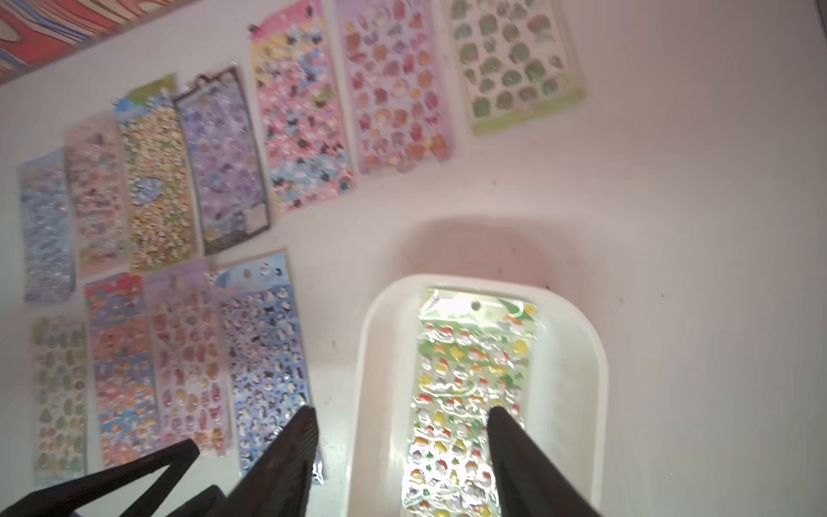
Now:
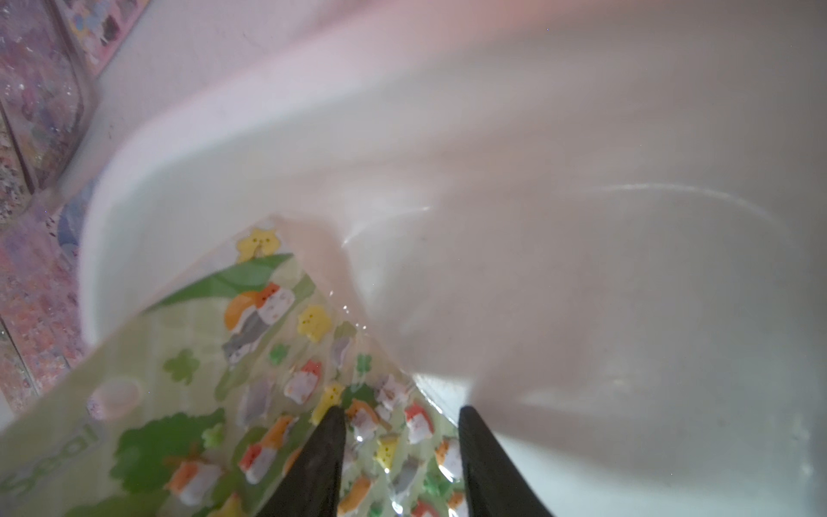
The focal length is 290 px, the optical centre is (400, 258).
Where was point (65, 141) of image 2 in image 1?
[245, 238]
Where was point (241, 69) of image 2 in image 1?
[368, 241]
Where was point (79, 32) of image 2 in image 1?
[280, 198]
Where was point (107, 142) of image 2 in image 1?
[276, 246]
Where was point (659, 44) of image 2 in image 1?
[501, 275]
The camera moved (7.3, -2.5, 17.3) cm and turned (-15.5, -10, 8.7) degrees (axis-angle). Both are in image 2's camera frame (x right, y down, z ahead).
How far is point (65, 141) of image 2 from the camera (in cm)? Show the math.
Same point in image 1: (245, 238)
Lens distortion: small
Corrected for the turn = (245, 238) rotated by (15.5, 10, -8.7) degrees = (293, 180)
Shift in x = 293 - 65 = 228 px
Pixels from centre = 293 - 400 = -107 px
Depth = (focal length * move right - pixels from centre * move ahead) / shift = (290 * 7.3 - (-107) * 17.3) / 228 = (2117 - (-1851.1)) / 228 = 3968.1 / 228 = 17.4 cm
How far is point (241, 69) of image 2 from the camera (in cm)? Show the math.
Same point in image 1: (368, 241)
Lens distortion: small, but non-square pixels can throw off triangulation
Estimated depth: about 11.4 cm
